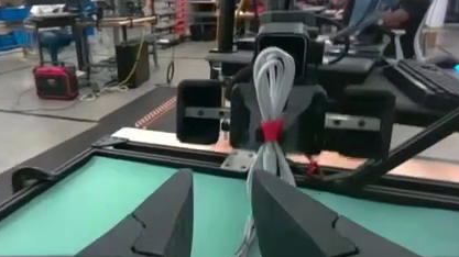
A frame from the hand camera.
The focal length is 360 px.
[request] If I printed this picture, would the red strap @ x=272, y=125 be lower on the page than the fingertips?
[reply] no
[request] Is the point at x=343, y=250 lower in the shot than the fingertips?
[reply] yes
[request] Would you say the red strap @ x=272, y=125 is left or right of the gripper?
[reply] right
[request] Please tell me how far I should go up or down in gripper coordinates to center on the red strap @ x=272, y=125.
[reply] 35 mm down
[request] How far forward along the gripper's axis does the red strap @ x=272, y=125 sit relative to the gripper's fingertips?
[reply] approx. 144 mm
